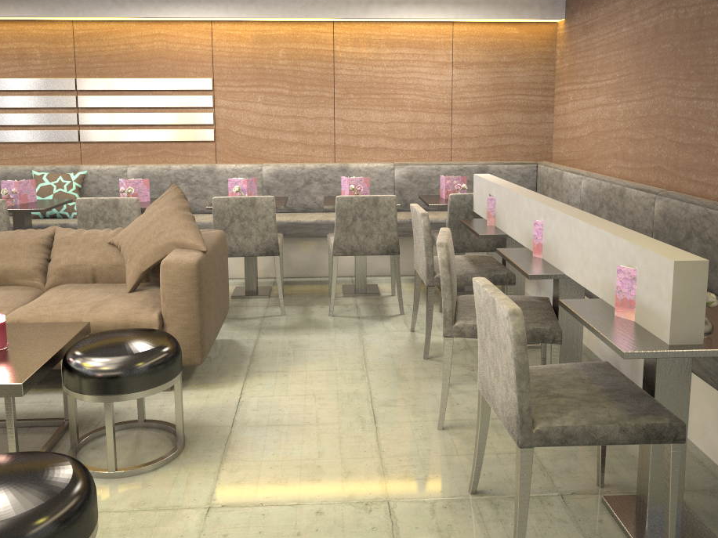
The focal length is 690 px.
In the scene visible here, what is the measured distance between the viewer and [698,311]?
1.85 m

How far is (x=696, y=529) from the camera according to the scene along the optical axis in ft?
7.08

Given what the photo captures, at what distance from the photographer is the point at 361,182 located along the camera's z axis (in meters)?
4.80

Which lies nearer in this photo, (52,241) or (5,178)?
(52,241)

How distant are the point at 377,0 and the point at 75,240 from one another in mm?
2982

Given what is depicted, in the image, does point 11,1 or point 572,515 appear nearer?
point 572,515

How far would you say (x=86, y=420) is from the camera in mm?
2972

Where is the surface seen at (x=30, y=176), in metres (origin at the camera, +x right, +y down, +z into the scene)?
(-2.56, -0.72, 5.39)

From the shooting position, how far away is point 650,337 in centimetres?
193

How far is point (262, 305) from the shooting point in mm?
4618

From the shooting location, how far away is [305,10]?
518 cm

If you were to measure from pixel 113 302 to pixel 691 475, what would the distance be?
2.49 meters

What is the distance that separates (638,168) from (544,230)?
1.62 meters

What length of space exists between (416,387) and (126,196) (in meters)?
2.49

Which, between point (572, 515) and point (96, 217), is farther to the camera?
point (96, 217)

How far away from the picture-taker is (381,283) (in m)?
5.16

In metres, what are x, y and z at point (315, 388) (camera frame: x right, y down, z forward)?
(-0.20, 0.55, 3.27)

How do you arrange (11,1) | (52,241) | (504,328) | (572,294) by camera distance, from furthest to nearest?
(11,1) > (52,241) > (572,294) > (504,328)

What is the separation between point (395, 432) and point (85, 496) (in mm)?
1416

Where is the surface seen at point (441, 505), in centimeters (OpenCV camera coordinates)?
(27, 77, 234)

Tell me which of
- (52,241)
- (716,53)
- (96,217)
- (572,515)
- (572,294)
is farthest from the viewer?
(96,217)

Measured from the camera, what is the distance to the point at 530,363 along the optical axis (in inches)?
140

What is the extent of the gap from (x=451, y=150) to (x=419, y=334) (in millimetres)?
2180
